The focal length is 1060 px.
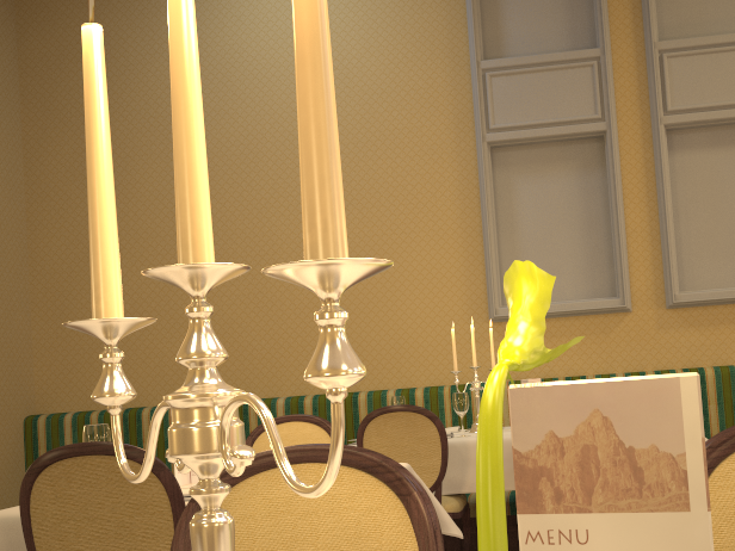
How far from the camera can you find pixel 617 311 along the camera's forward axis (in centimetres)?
695

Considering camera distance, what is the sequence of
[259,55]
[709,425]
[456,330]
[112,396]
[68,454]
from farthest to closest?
[259,55] → [456,330] → [709,425] → [68,454] → [112,396]

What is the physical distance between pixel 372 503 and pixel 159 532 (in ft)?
4.00

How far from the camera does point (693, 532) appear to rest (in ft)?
1.89

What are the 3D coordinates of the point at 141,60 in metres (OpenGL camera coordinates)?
(-1.61, 1.53, -7.81)

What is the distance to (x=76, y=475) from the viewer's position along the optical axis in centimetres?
270

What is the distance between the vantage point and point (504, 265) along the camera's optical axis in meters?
7.22

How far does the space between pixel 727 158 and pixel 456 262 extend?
1947 mm

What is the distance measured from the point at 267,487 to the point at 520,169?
5.80 metres

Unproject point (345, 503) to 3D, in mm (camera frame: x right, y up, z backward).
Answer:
(-34, -356, -1640)

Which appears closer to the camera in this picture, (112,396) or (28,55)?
(112,396)

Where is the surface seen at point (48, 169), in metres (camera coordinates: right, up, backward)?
(-2.29, 0.75, -7.87)

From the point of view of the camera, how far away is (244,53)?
7657 mm

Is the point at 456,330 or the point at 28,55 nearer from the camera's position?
the point at 456,330

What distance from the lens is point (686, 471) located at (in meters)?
0.58

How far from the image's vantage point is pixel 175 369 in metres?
7.54

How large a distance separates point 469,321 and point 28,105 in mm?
3584

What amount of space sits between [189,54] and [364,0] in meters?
7.03

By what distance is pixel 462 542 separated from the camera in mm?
6220

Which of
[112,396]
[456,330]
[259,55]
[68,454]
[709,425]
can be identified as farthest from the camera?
[259,55]

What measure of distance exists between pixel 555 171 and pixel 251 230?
7.08 feet

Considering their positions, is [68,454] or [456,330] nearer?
[68,454]

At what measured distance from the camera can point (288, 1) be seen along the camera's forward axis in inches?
300
